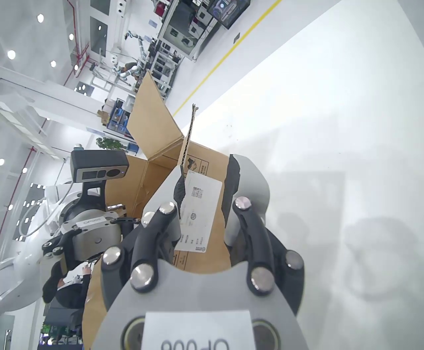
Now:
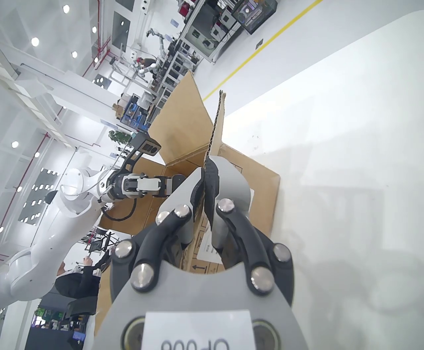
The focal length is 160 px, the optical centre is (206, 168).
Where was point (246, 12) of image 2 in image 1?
[221, 7]
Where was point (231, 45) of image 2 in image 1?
[210, 41]
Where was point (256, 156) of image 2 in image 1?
[229, 145]
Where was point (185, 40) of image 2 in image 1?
[164, 40]
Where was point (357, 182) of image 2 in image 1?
[312, 154]
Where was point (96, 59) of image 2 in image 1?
[76, 66]
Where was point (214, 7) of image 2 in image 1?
[189, 5]
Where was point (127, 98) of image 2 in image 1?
[112, 104]
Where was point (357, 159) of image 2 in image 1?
[311, 133]
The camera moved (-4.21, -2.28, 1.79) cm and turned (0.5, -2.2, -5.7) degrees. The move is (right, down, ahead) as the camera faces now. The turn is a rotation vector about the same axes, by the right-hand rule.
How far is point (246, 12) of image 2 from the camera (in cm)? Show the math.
Same point in image 1: (221, 7)
Lens distortion: too large to triangulate
Depth by eye ≈ 210.0 cm
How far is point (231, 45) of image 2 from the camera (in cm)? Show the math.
Same point in image 1: (210, 41)
Lens distortion: too large to triangulate
Depth by eye ≈ 295.0 cm
